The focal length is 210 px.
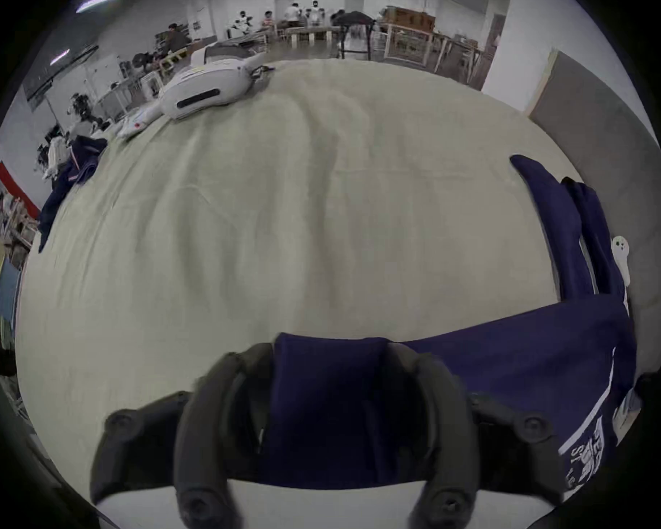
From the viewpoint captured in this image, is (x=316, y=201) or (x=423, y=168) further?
(x=423, y=168)

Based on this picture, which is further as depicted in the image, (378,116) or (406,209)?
(378,116)

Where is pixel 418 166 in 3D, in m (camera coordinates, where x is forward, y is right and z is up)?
(0.174, 0.086, 0.095)

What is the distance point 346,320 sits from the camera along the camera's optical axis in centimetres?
11.7

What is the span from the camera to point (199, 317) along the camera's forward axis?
113 millimetres

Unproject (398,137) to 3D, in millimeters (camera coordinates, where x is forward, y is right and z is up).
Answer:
(194, 77, 142)

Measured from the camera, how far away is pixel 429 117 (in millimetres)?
228

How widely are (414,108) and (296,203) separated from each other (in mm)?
259

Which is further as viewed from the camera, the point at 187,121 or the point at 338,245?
the point at 187,121

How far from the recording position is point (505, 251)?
0.140 meters

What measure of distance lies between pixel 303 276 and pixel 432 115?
30.6 cm

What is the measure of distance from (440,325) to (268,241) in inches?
5.00

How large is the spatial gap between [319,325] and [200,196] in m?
0.150

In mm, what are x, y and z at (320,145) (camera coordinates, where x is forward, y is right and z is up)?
(180, -9, 117)

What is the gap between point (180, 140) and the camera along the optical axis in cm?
19.9

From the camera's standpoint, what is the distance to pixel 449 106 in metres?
0.263

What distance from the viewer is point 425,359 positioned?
0.075 metres

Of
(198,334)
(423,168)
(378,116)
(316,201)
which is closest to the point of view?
(198,334)

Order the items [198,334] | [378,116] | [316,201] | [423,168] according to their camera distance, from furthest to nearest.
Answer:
[378,116] → [423,168] → [316,201] → [198,334]

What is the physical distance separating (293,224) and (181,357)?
0.120 meters

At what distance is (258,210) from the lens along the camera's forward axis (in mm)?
146

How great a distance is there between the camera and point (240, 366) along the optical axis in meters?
0.071

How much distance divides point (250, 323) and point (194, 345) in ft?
0.139
